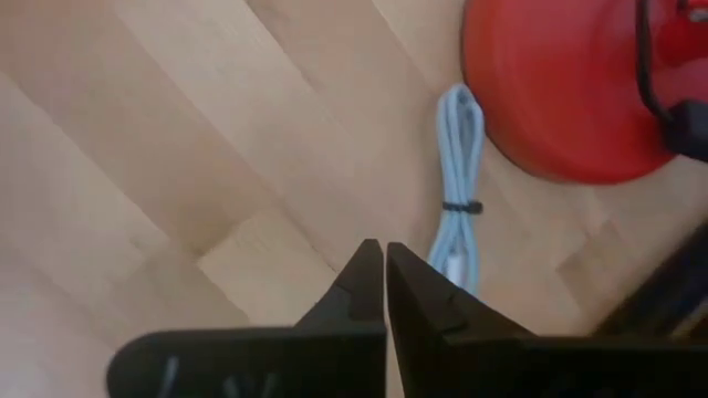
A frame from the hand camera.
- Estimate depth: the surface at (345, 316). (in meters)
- roughly 0.061 m
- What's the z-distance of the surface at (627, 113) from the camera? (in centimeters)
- roughly 17.6 cm
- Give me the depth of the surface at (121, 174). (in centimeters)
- roughly 15.2 cm
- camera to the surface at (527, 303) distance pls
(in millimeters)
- roughly 208 mm
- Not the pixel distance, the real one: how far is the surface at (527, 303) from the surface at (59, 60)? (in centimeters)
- roughly 25.6 cm
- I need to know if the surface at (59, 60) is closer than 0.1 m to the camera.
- no
